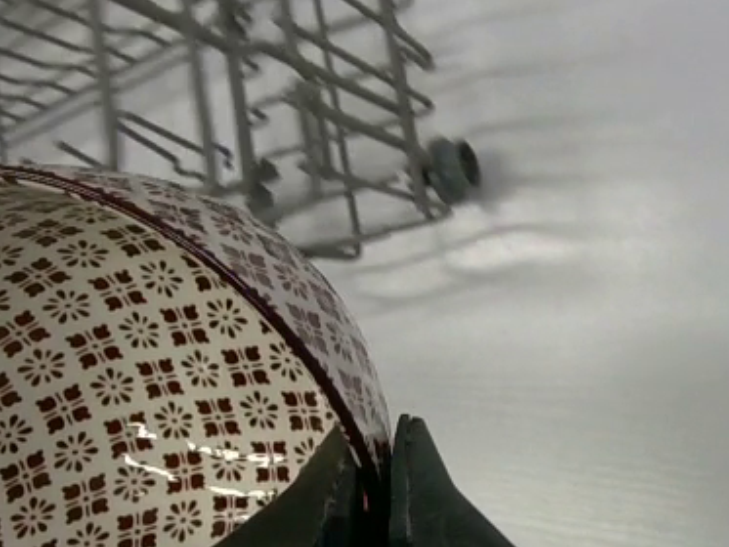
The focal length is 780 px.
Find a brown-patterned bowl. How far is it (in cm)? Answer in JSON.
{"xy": [75, 368], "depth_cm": 18.2}
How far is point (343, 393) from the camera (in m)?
0.115
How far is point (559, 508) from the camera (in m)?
0.401
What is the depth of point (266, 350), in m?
0.174
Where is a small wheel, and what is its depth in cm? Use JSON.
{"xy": [452, 170], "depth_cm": 38.2}
